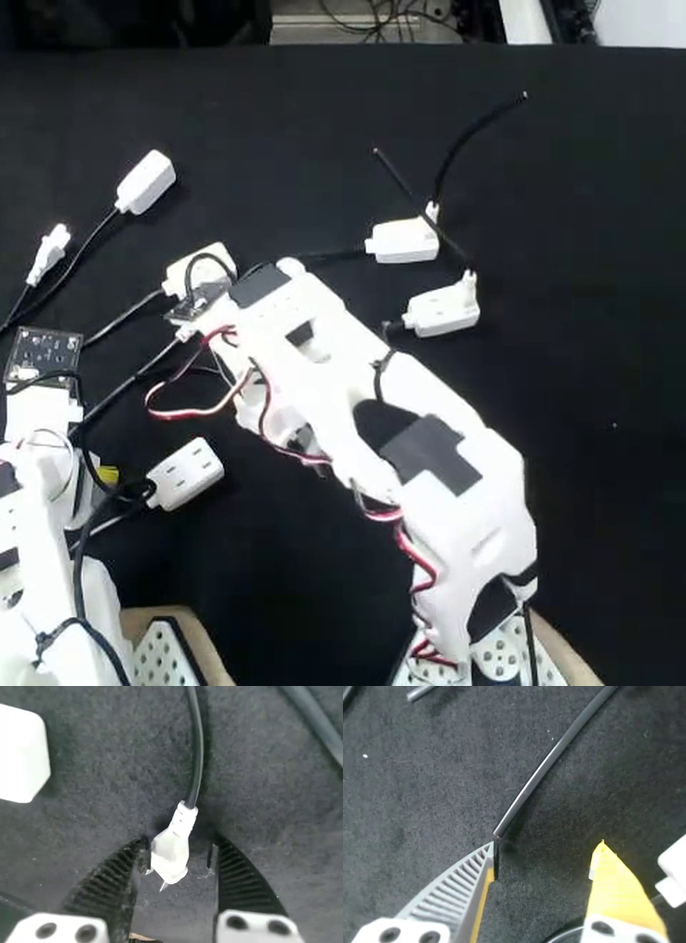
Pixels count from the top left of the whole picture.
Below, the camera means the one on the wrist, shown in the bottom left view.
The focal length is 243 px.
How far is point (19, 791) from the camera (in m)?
0.094
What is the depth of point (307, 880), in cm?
14.1
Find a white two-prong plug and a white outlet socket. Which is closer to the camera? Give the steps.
White two-prong plug: at (171, 849), depth ~ 11.9 cm
White outlet socket: at (21, 752), depth ~ 8.7 cm
Depths: 8.7 < 11.9
Closer to the camera: white outlet socket
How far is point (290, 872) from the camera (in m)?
0.138
